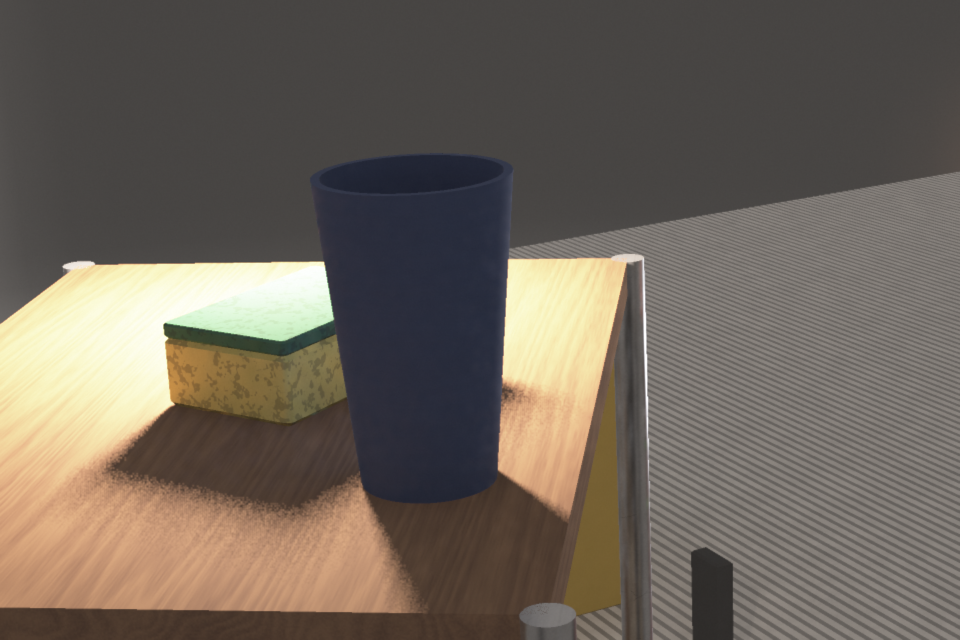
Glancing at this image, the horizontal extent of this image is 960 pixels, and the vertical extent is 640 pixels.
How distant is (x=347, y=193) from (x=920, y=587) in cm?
308.2

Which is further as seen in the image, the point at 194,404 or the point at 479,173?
the point at 194,404

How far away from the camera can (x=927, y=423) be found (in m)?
4.342

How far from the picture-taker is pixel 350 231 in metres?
0.585

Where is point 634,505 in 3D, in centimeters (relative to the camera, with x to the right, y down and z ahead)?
(7.8, 9.4, 93.8)

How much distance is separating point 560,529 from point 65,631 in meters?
0.155

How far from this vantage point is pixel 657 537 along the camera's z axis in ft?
12.379

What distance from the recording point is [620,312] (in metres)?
0.854

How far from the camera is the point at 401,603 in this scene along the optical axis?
1.769 ft

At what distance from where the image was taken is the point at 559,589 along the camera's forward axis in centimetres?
56.1

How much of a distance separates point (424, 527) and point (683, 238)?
5.625 metres

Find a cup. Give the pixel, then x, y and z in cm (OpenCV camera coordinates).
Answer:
(419,315), at (-1.9, -0.1, 58.8)

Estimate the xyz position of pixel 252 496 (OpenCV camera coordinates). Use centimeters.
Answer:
(-7.7, 6.0, 62.7)

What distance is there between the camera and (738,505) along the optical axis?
3916 mm

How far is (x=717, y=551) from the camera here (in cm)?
369.1

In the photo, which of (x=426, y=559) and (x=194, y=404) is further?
(x=194, y=404)

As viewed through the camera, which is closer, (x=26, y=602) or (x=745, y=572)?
(x=26, y=602)

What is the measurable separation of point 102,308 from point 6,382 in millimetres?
110
